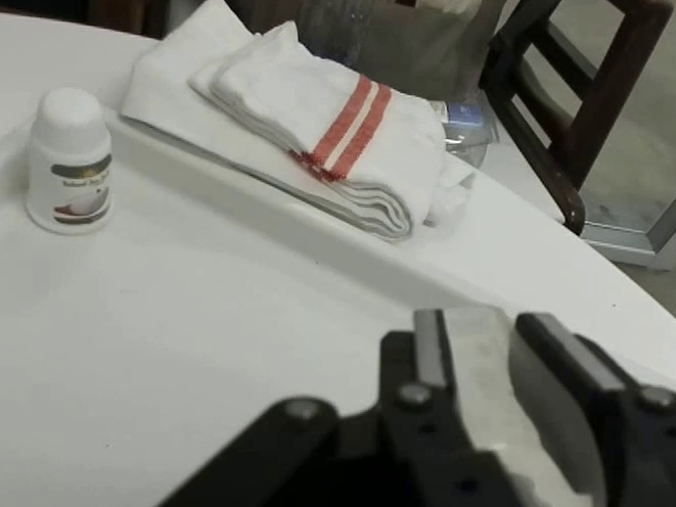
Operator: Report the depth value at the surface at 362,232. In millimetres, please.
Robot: Around 428 millimetres
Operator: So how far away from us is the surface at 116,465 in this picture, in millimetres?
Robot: Around 325 millimetres
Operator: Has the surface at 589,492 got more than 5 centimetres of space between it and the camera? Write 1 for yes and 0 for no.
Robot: 1
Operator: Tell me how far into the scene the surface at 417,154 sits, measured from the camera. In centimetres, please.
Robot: Around 48.1 centimetres
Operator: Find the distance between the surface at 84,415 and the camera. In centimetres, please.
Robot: Around 33.8 centimetres
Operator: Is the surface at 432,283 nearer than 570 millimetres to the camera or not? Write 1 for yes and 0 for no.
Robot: 1
